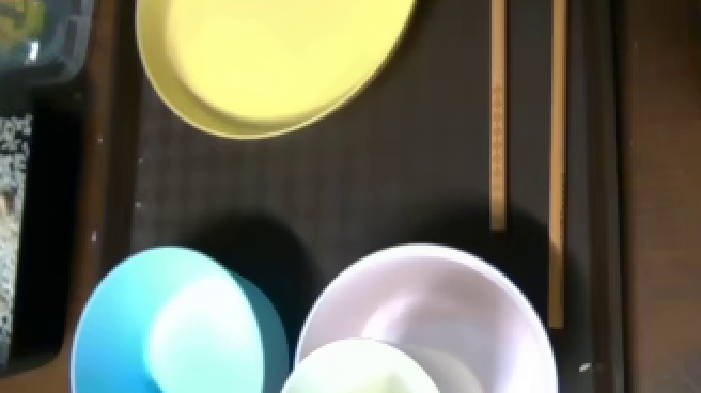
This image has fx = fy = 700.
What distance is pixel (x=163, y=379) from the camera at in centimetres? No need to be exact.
40 cm
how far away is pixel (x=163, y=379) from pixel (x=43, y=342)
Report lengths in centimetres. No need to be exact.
9 cm
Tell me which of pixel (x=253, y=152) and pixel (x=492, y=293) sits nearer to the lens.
Pixel (x=492, y=293)
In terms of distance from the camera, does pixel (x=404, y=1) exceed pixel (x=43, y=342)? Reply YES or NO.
NO
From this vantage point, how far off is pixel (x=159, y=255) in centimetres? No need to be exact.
37 cm
